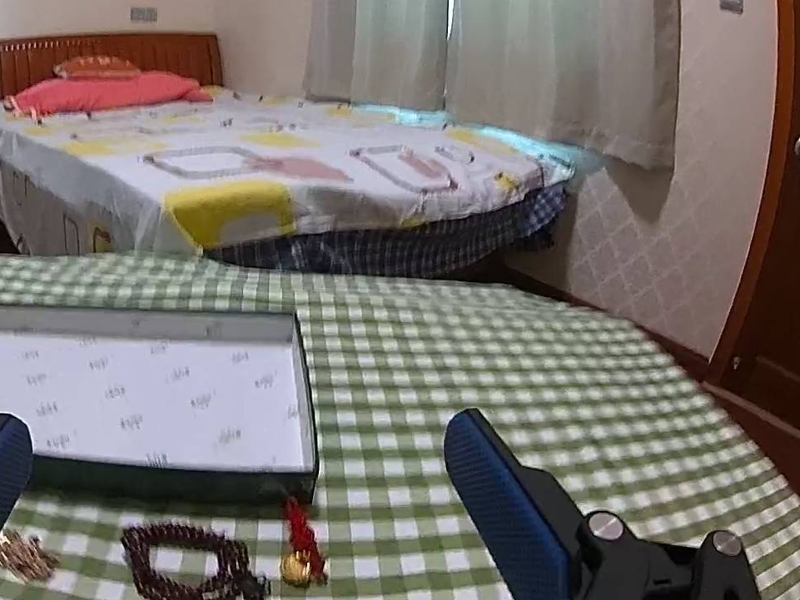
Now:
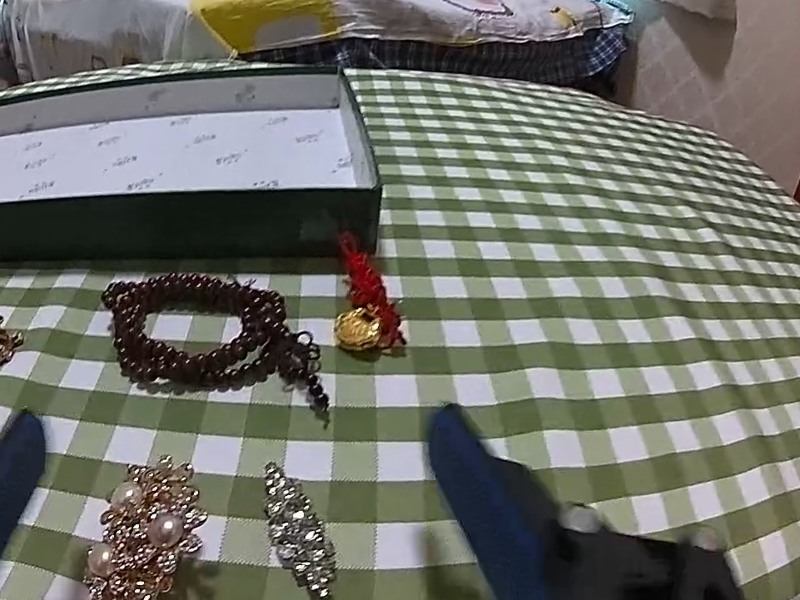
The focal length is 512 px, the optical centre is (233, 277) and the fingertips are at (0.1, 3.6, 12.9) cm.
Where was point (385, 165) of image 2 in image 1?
[324, 411]
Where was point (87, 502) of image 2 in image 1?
out of view
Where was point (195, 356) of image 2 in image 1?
[189, 587]
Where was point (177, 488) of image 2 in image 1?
out of view
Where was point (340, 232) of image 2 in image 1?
[286, 494]
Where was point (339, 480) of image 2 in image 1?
out of view
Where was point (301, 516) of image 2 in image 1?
out of view
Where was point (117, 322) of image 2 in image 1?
[132, 558]
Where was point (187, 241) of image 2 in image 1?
[173, 489]
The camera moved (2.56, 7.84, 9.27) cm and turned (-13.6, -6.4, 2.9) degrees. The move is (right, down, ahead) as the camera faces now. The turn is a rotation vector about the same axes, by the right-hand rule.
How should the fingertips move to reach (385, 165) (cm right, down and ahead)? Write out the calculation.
In image 1: (324, 411)
Lens distortion: too large to triangulate
Depth: about 30.5 cm
Right of the camera: about 9.5 cm
Down from the camera: about -7.1 cm
Offset = (right, down, depth) - fingertips = (9.5, -7.1, 30.5) - (0.1, 3.6, 12.9) = (9.4, -10.7, 17.6) cm
Between the fingers? no
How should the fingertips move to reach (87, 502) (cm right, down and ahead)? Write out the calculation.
In image 1: out of view, so can't triangulate
Depth: about 14.2 cm
Right of the camera: about -4.5 cm
Down from the camera: about 6.9 cm
Offset = (right, down, depth) - fingertips = (-4.5, 6.9, 14.2) - (0.1, 3.6, 12.9) = (-4.6, 3.3, 1.3) cm
Between the fingers? no
